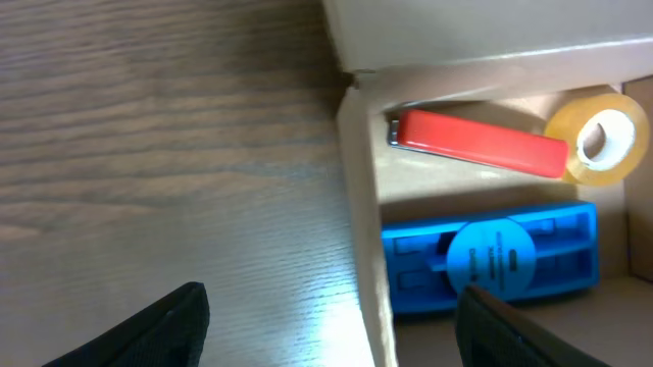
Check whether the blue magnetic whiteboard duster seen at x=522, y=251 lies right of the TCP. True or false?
True

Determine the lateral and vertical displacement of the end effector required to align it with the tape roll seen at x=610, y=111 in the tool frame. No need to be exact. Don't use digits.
One hundred sixty-seven millimetres to the right / twenty-five millimetres up

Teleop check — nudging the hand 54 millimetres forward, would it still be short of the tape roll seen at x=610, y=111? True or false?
True

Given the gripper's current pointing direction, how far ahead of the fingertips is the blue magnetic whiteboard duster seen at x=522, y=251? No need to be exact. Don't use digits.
Eighty-five millimetres

